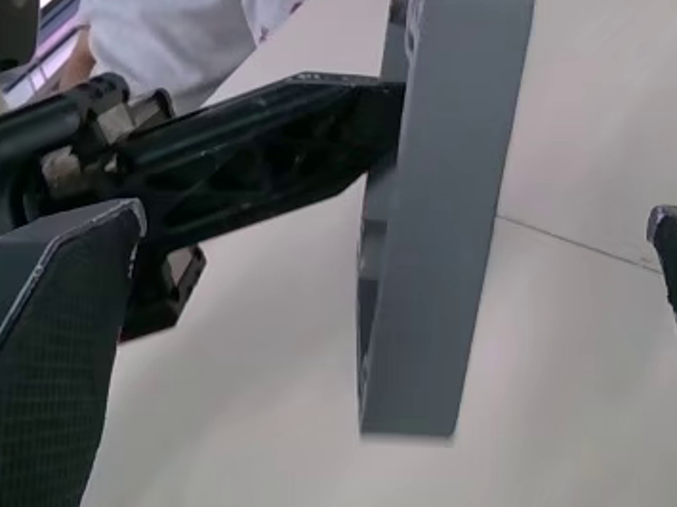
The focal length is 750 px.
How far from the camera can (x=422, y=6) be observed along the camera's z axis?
0.11 metres

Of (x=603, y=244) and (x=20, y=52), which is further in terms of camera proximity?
(x=603, y=244)

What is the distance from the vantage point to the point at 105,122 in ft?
0.51

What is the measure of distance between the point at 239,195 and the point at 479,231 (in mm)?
54

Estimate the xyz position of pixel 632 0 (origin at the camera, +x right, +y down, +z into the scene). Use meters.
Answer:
(0.159, -0.137, 0.397)

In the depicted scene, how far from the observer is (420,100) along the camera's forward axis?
0.389 ft

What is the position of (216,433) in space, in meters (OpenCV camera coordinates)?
(-0.057, 0.084, 0.356)

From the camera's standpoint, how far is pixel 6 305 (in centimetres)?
6.9

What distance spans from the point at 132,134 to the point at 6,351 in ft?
0.33

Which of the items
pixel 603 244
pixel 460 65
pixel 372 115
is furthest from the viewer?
pixel 603 244

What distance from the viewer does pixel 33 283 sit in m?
0.07

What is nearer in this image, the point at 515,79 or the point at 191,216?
the point at 515,79

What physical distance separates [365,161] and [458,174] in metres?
0.03

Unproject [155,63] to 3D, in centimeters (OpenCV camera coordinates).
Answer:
(-26.4, -27.2, 106.1)

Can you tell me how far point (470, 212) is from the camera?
0.409 ft

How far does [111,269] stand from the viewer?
9.5 centimetres

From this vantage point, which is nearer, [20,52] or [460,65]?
[460,65]

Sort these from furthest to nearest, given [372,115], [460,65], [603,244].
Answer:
1. [603,244]
2. [372,115]
3. [460,65]

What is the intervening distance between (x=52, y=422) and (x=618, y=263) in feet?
0.81

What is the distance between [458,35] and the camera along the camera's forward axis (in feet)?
0.37

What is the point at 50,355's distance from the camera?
0.07 metres

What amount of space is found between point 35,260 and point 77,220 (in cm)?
1.6

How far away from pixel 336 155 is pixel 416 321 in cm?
4.0
